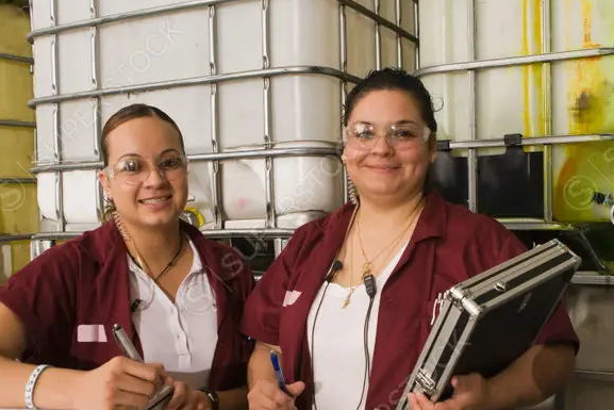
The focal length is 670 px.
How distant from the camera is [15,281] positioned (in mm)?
1431

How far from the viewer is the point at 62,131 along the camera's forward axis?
2346 millimetres

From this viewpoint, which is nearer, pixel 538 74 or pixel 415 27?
pixel 538 74

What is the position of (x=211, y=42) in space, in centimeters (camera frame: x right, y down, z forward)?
(-28, -47, 205)

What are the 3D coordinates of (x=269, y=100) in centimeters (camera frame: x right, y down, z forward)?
(-10, -30, 198)

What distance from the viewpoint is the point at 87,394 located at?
1.09 m

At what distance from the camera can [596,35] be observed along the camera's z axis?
1.53 meters

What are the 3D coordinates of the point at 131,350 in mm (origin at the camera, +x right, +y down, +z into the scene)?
(-317, 267, 1252)

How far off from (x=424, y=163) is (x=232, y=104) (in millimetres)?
813

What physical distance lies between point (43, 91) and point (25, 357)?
122cm

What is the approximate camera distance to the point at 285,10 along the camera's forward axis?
6.40 ft

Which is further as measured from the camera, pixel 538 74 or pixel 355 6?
pixel 355 6

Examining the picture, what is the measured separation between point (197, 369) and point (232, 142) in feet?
2.51

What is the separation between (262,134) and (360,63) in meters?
0.39

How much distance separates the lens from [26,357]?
144 cm

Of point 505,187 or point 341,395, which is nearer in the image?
point 341,395

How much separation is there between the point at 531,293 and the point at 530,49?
810 mm

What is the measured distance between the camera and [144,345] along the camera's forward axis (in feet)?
4.90

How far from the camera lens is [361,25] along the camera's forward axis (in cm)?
213

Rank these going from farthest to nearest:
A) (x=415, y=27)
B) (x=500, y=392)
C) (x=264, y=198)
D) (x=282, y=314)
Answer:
1. (x=415, y=27)
2. (x=264, y=198)
3. (x=282, y=314)
4. (x=500, y=392)

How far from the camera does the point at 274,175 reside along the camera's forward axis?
1970mm

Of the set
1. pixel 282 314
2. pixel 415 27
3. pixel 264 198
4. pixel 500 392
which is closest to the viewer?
pixel 500 392

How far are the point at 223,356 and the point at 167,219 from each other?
1.08 ft
